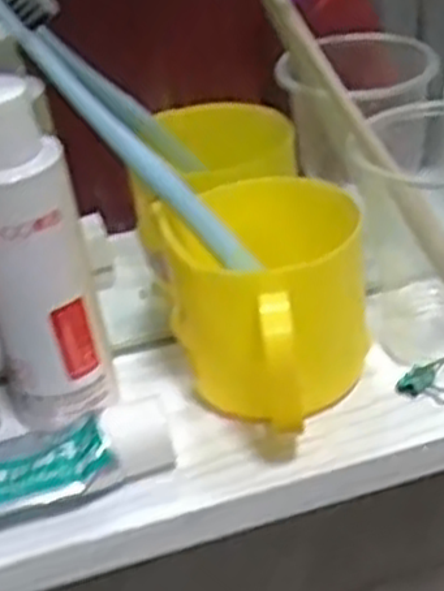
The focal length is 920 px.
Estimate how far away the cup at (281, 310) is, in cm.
33.9
